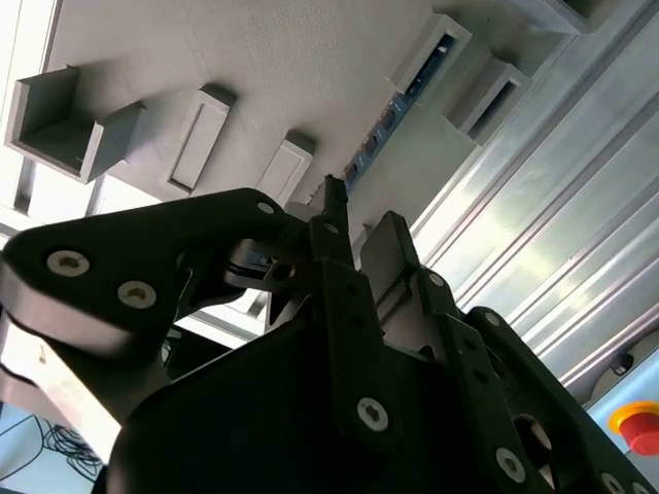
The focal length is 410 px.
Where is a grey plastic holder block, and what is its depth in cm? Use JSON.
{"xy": [211, 103], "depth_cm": 19.7}
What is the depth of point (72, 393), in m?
0.07
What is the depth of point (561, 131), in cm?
21.7
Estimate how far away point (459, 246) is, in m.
0.26
